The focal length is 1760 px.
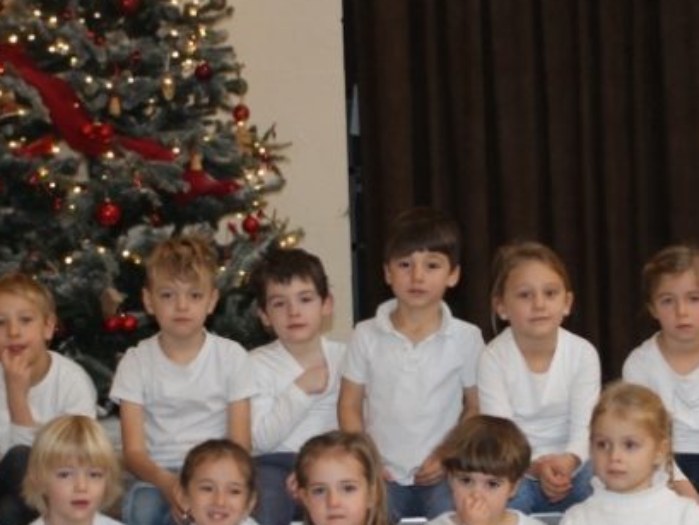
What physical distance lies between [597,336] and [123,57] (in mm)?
2812

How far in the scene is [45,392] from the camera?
14.2ft

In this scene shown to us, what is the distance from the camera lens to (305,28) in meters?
7.49

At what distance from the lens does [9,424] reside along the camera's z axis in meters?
4.29

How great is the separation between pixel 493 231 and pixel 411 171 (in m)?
0.46

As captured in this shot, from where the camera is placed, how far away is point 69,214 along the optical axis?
5.67 m

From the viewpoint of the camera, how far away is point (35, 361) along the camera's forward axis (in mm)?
4321

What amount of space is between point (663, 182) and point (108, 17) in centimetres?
289

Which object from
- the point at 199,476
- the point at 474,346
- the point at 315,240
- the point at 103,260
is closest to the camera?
the point at 199,476

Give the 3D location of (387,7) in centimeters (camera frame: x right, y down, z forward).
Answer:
(16, -108, 753)

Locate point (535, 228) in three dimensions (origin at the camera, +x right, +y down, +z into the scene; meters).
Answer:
(0.82, -0.15, 7.72)

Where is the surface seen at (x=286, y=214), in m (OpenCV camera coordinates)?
(-0.27, -0.20, 7.41)

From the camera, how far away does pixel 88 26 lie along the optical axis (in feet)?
19.6

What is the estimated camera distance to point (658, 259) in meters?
4.31

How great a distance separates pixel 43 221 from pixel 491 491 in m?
2.54

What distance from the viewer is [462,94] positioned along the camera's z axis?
765 centimetres

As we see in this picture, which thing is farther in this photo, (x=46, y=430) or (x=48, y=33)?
(x=48, y=33)

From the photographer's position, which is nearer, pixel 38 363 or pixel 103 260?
pixel 38 363

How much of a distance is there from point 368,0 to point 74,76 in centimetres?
209

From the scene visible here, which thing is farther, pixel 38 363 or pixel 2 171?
pixel 2 171

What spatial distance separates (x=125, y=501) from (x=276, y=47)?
11.9 feet

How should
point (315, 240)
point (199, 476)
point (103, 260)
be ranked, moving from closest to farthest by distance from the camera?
1. point (199, 476)
2. point (103, 260)
3. point (315, 240)

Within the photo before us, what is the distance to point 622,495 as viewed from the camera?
3721mm
